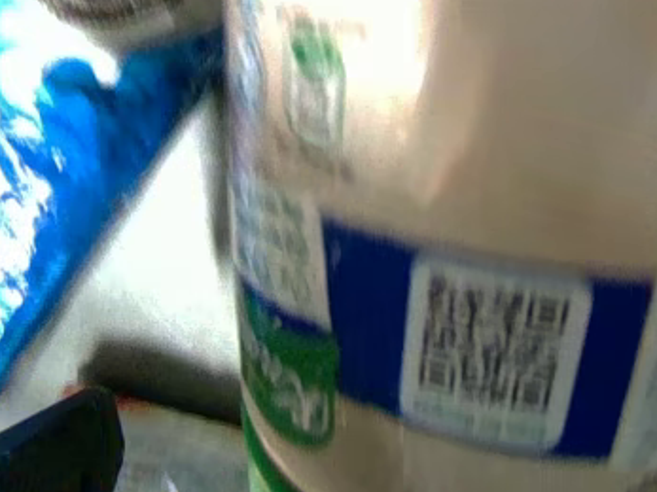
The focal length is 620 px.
The lateral move that lines the hand up with the Oreo pack is 5.3 cm to the left.
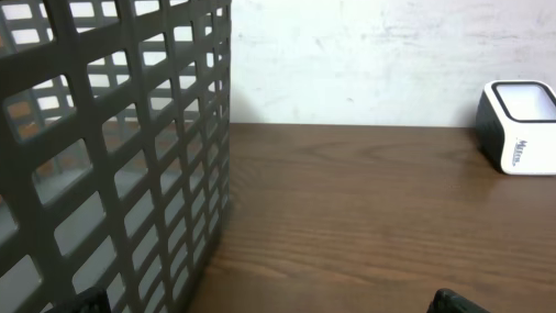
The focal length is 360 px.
The lateral move that lines the hand up with the grey plastic lattice basket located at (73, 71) is 6.1 cm to the left.
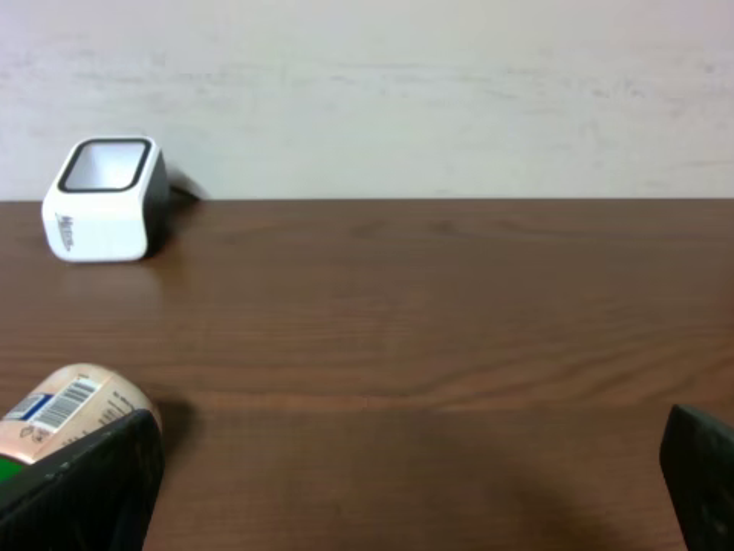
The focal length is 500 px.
The lateral move that lines the hand up with the barcode located at (78, 391) is 15.7 cm to the left.
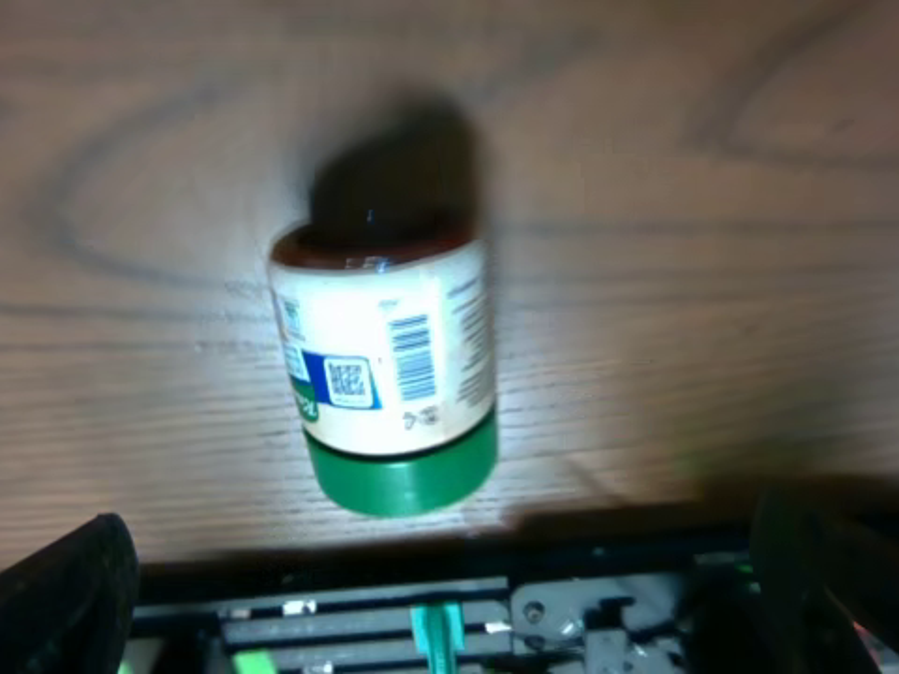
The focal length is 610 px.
The lateral move that lines the hand up with the barcode located at (411, 328) is 0.5 cm to the left.
